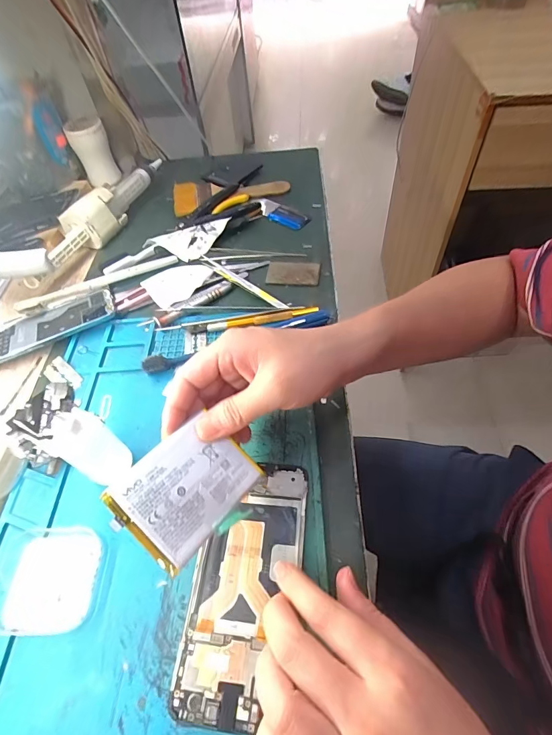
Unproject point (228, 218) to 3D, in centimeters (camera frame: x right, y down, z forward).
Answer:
(-6.0, -19.0, 48.0)

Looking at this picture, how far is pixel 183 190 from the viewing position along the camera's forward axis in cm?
54.2

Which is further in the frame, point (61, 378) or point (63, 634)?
point (61, 378)

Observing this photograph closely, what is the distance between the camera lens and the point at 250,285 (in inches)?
16.49

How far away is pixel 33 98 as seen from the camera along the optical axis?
0.490 meters

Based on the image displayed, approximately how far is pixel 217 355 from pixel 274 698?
185 millimetres

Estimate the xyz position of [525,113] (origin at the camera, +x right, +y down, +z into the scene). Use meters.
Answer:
(0.417, -0.424, 0.630)

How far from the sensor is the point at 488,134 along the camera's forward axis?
2.125 ft

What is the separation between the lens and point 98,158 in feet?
1.830

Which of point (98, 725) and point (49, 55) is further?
point (49, 55)

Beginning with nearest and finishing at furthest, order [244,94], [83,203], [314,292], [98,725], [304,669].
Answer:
[304,669] → [98,725] → [314,292] → [83,203] → [244,94]

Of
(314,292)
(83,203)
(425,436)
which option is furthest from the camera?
(425,436)

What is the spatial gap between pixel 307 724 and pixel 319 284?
36.0 cm

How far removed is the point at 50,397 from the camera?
1.122 ft

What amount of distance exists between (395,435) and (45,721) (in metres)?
1.099

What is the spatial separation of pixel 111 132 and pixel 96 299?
33.0 centimetres

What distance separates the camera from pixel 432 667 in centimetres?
20.9

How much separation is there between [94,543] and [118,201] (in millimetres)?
430

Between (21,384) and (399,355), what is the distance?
36.6cm

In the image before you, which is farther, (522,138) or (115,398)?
(522,138)

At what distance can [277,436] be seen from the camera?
319mm

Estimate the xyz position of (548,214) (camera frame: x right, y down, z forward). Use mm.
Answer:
(971, -544, 1341)

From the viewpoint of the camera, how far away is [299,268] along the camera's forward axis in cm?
43.9
